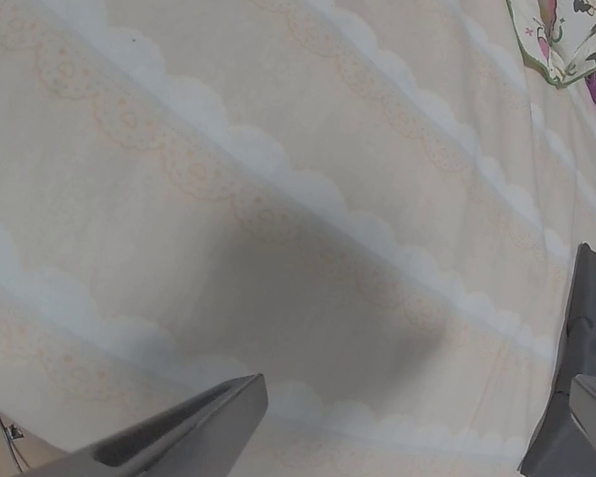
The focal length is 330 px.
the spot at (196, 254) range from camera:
4.6 in
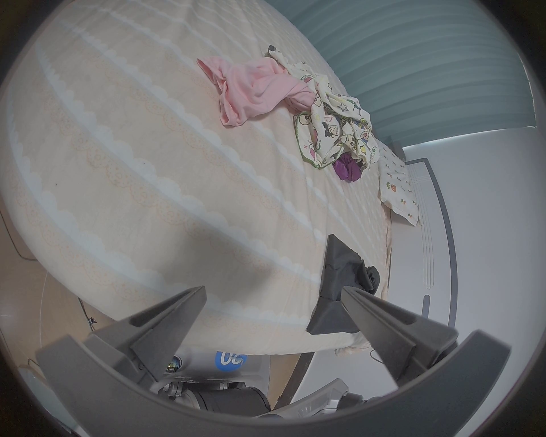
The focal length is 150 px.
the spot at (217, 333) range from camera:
5.1 in
